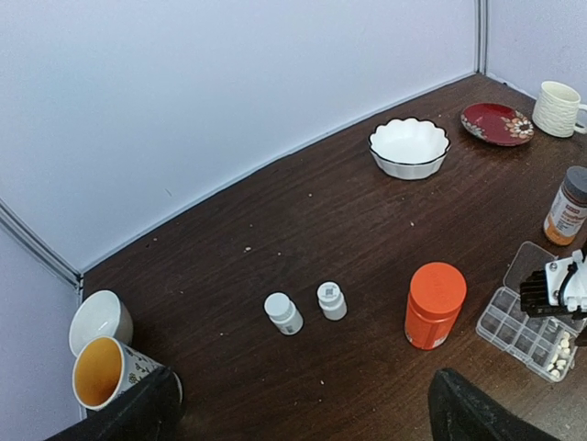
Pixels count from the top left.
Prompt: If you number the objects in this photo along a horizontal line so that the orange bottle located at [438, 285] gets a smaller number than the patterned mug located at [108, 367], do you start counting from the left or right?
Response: Right

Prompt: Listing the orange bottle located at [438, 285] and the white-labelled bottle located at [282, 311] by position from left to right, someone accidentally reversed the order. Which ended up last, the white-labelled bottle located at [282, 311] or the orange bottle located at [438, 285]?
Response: The white-labelled bottle

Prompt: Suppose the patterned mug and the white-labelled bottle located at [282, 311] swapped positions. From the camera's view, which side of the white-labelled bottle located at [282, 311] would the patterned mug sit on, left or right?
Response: Right

